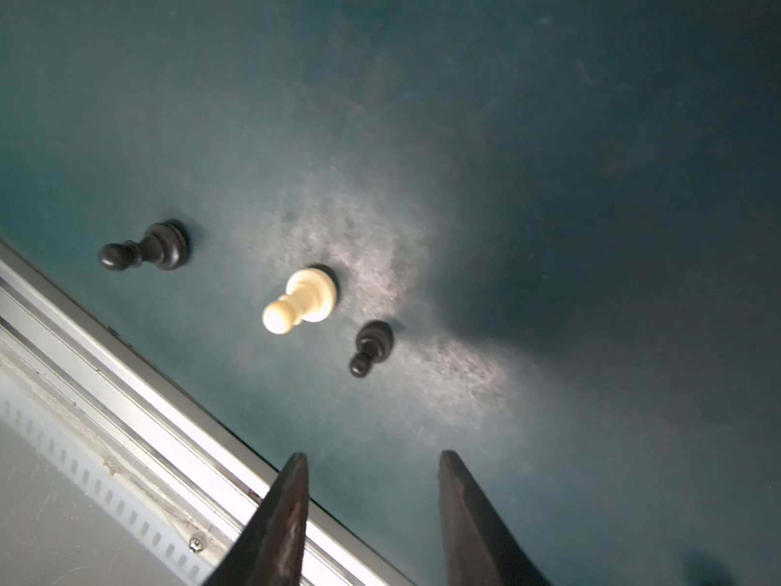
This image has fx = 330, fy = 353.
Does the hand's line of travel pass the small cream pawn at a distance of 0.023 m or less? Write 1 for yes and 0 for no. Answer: 0
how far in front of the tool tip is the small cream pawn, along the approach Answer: 0.054 m
